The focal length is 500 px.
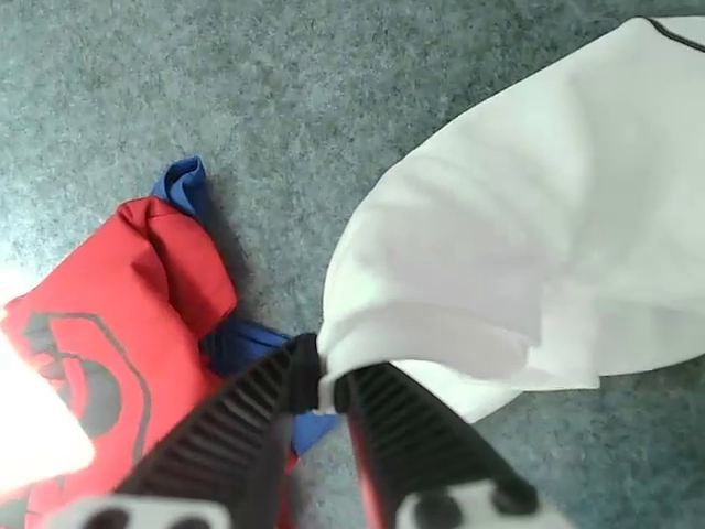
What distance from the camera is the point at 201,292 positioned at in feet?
0.781

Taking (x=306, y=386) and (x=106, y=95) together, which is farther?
(x=106, y=95)

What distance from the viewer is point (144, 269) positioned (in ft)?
0.737

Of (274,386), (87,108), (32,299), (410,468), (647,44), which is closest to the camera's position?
(410,468)

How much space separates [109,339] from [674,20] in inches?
10.97

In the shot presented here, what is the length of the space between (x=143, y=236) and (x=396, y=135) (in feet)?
0.418

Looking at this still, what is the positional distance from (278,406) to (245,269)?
163mm

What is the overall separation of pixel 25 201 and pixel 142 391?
5.79 inches

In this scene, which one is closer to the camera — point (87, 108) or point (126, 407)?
point (126, 407)

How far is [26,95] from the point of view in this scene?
281 mm

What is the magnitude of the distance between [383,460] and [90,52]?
27.5 cm

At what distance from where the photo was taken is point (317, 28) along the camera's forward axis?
24.1 cm

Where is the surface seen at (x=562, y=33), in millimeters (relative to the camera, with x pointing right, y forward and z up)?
(92, 217, 101)

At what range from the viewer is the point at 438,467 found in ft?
0.280

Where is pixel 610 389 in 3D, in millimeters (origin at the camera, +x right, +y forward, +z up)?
(117, 226, -56)

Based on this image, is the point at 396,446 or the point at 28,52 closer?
the point at 396,446

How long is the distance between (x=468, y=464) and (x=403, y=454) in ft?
0.038

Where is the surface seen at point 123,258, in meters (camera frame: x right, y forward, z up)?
(-0.103, 0.226, 0.003)

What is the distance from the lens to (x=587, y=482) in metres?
0.231

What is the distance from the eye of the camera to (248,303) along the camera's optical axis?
261 millimetres

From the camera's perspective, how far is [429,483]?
82 millimetres

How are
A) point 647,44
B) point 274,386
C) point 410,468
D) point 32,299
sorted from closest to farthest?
1. point 410,468
2. point 274,386
3. point 647,44
4. point 32,299

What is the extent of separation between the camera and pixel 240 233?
10.13 inches
